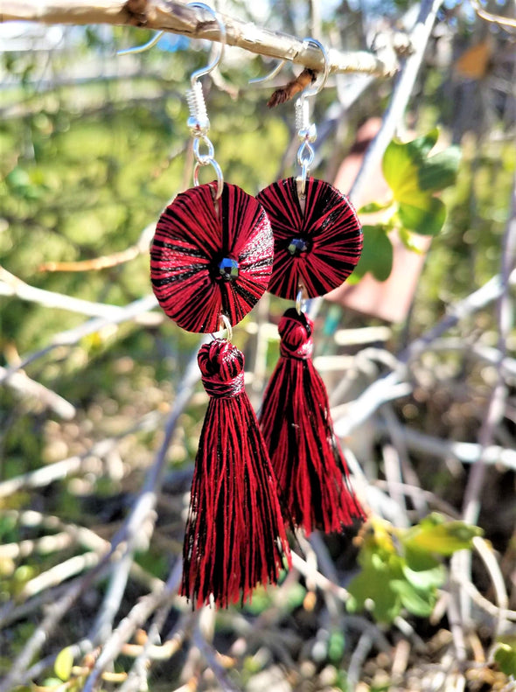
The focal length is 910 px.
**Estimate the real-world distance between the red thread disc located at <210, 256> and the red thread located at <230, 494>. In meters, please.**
I'd say 0.040 m.

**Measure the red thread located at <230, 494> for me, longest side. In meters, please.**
Maybe 0.044 m.

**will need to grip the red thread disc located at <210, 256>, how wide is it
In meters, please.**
Something like 0.023 m.

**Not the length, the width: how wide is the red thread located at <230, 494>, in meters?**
That'd be about 0.014 m.

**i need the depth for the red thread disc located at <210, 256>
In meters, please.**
I'd estimate 0.140 m.

